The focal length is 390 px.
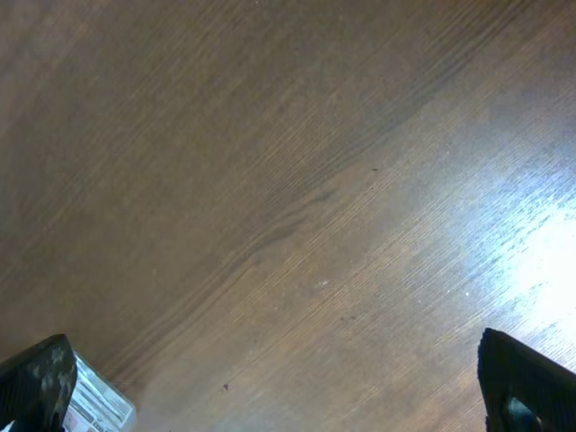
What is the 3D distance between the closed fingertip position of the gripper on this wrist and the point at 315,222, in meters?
0.286

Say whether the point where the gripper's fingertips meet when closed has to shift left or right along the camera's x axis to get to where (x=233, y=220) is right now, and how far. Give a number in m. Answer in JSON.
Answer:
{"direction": "left", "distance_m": 0.047}

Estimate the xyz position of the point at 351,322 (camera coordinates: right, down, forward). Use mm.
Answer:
(62, 106, 392)

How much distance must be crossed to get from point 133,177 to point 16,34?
179 millimetres

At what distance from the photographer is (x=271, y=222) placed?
0.378m

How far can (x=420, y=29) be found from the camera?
348 mm

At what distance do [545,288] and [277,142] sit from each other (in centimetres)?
28.7

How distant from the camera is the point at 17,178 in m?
0.380

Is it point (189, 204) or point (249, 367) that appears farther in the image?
point (249, 367)

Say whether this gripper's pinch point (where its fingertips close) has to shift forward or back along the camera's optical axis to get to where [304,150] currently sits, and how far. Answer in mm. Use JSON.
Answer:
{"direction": "forward", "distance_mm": 272}

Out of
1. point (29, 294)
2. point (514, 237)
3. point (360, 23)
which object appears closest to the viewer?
point (360, 23)

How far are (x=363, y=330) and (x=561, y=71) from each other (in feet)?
0.957

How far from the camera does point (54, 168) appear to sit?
37.7 centimetres

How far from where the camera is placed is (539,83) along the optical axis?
0.352 meters

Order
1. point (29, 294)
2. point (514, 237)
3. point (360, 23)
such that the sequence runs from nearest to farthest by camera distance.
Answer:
point (360, 23), point (514, 237), point (29, 294)

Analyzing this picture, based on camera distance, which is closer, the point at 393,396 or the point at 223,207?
the point at 223,207

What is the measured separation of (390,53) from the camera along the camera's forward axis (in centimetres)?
35.1

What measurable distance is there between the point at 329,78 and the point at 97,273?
0.301 meters

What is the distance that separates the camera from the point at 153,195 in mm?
378

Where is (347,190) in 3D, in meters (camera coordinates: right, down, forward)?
(0.055, -0.024, 0.371)

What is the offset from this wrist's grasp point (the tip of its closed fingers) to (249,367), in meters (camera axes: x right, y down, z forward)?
(-0.034, 0.124, 0.309)

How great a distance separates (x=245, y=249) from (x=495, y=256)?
9.29 inches

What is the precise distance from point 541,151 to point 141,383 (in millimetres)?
456

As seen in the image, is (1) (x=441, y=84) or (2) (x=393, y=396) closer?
(1) (x=441, y=84)

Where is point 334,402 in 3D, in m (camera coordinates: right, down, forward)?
(0.047, 0.193, 0.407)

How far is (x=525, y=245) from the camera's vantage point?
374 millimetres

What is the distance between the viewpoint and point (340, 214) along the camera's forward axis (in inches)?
14.77
